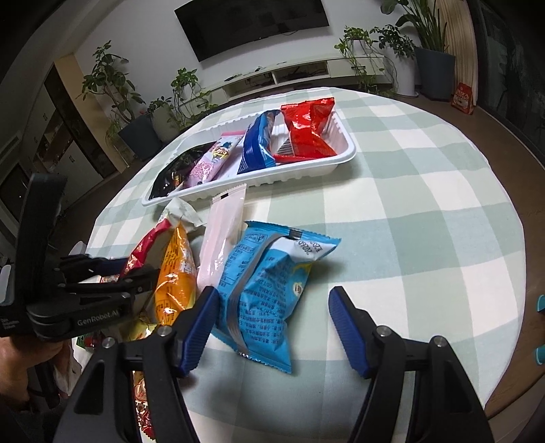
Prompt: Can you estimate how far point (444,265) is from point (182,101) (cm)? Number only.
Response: 232.8

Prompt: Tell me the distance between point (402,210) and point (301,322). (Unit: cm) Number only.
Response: 12.0

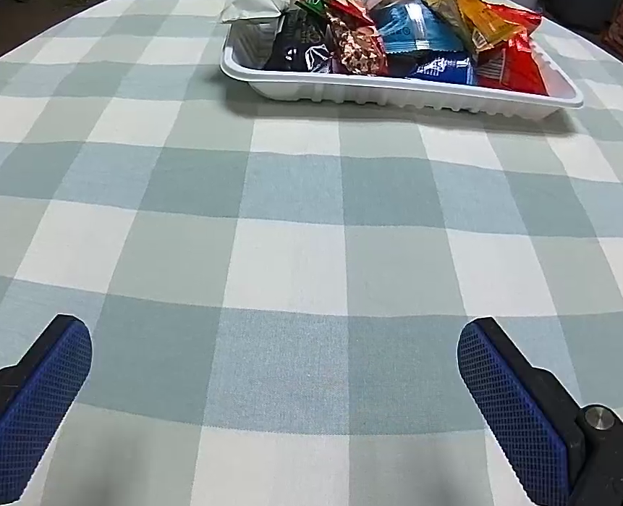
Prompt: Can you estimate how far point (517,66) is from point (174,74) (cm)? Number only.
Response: 27.0

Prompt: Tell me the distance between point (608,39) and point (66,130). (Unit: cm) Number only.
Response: 238.2

